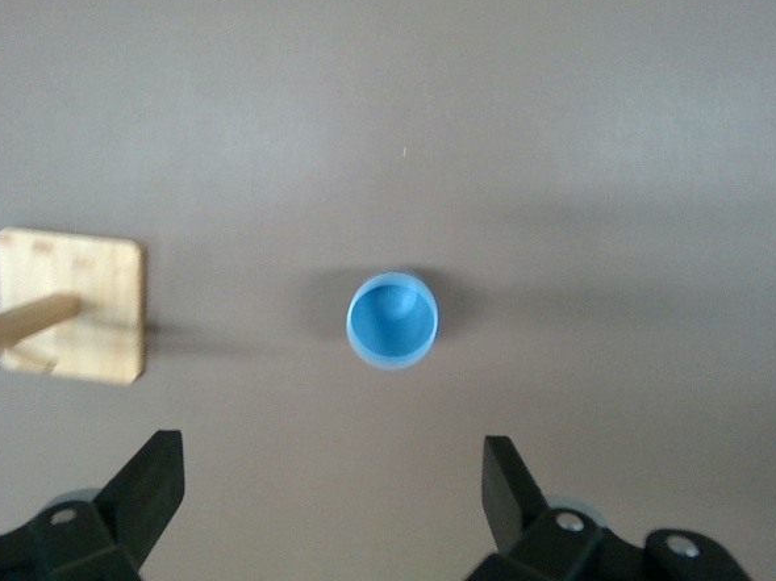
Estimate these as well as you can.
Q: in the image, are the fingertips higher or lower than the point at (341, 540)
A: higher
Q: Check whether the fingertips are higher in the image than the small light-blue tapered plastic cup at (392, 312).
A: no
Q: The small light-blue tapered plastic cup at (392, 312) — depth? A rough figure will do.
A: 543 millimeters
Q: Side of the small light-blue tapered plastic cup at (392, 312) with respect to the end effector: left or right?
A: right
